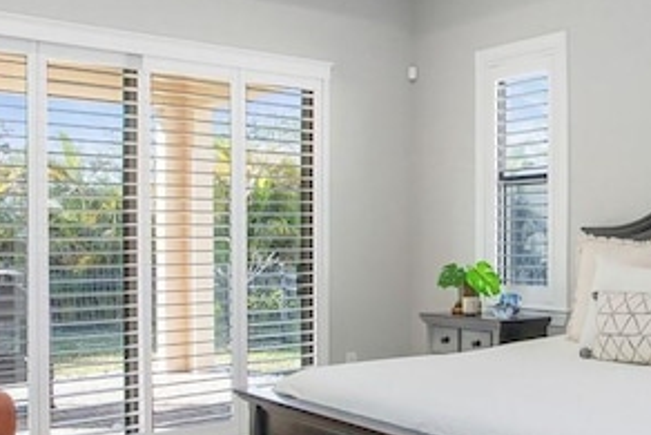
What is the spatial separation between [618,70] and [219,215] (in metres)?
2.48

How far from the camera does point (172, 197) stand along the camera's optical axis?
5072 millimetres

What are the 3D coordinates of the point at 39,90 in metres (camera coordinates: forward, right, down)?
(4.73, -1.45, -0.65)

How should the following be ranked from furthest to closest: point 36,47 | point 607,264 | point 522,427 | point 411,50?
point 411,50 → point 36,47 → point 607,264 → point 522,427

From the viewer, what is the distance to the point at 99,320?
190 inches

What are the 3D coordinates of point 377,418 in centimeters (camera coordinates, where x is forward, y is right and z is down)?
(281, 18, 67)

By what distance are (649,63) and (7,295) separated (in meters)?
3.52

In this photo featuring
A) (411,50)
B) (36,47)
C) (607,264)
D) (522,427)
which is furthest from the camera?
(411,50)

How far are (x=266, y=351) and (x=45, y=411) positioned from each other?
130cm

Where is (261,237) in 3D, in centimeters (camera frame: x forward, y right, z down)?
(539, -38, 13)

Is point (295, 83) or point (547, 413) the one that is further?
point (295, 83)

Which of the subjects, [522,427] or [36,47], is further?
[36,47]

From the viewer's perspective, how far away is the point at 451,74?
18.7 ft

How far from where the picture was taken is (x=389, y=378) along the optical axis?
119 inches

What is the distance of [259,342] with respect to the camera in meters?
5.36

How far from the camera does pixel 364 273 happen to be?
19.1 ft

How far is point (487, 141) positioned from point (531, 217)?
0.62m

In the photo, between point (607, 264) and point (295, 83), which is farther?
point (295, 83)

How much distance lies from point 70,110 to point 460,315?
242 centimetres

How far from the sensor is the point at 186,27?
514 centimetres

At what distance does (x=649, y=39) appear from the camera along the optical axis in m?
4.31

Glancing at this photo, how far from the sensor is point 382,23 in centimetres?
594

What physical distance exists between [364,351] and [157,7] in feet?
8.30
